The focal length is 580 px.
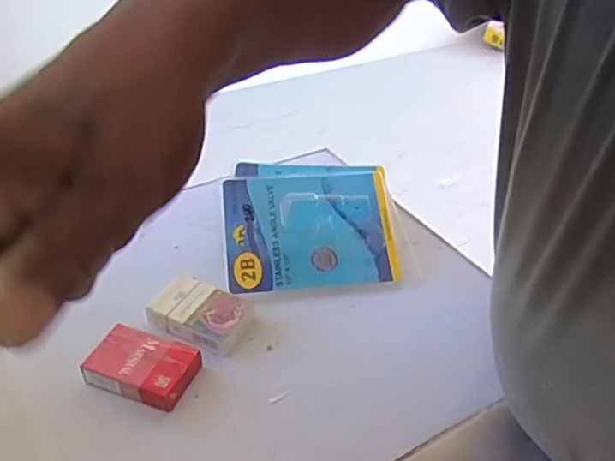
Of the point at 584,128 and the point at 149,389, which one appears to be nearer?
the point at 584,128

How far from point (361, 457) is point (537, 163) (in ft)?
0.912

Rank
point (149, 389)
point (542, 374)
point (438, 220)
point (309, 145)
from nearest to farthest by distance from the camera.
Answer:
point (542, 374), point (149, 389), point (438, 220), point (309, 145)

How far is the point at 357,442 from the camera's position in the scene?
46.7cm

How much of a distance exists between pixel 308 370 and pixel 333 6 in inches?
12.89

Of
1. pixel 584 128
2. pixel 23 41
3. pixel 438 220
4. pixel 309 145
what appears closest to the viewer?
pixel 584 128

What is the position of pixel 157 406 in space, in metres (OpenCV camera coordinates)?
(-0.126, 0.148, 0.485)

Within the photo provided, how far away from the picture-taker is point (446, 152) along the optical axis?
7.883ft

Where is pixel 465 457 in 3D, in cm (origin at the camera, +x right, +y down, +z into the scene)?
(12.6, 18.1, 46.1)

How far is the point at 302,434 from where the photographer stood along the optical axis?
47.4 centimetres

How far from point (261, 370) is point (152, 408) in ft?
0.328

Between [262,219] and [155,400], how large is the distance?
0.745ft

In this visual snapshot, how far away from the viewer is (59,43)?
130.2 cm

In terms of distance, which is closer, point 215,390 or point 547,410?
point 547,410

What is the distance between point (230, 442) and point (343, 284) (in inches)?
8.14

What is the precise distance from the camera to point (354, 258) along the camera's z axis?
621mm

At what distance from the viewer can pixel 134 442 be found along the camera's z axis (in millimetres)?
469

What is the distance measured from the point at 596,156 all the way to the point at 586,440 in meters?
0.165

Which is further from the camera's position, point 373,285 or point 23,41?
point 23,41

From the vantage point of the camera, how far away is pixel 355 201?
644 millimetres

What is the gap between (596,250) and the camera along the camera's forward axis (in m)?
0.272

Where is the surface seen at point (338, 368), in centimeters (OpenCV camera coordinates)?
(2.9, 12.7, 53.0)

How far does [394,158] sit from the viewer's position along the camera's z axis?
8.056ft
